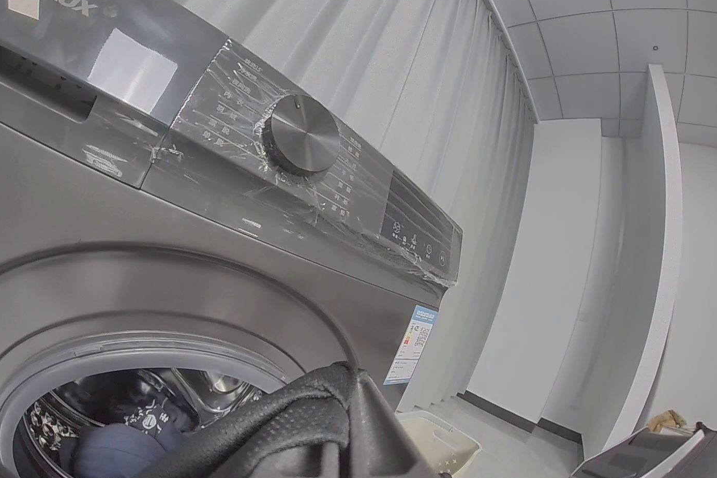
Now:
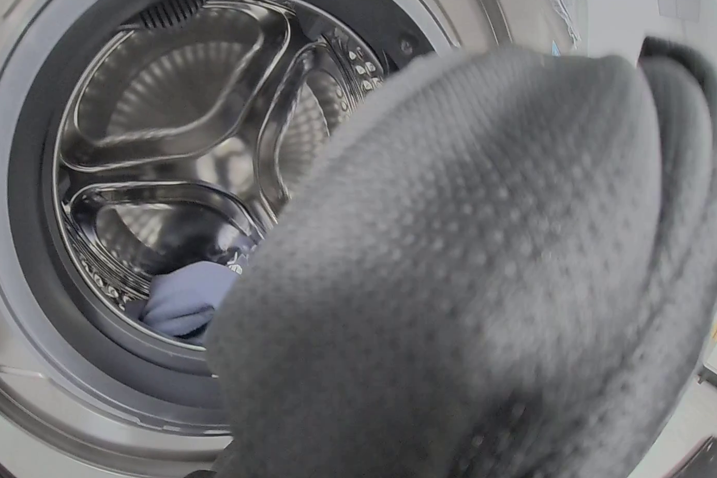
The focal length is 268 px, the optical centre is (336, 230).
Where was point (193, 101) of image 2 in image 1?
hidden
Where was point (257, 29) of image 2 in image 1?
hidden
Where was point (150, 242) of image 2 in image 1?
[81, 384]
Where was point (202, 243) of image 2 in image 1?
[125, 387]
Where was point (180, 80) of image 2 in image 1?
hidden
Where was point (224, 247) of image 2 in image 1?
[144, 393]
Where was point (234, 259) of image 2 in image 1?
[150, 406]
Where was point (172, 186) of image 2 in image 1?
hidden
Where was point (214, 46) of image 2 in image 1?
hidden
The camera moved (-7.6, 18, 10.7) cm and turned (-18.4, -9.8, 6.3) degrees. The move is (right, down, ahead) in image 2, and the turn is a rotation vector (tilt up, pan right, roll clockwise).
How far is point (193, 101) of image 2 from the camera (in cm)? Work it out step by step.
In image 1: hidden, so can't triangulate
Estimated depth ~ 32.4 cm
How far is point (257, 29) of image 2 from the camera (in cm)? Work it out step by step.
In image 1: hidden, so can't triangulate
Estimated depth ~ 33.8 cm
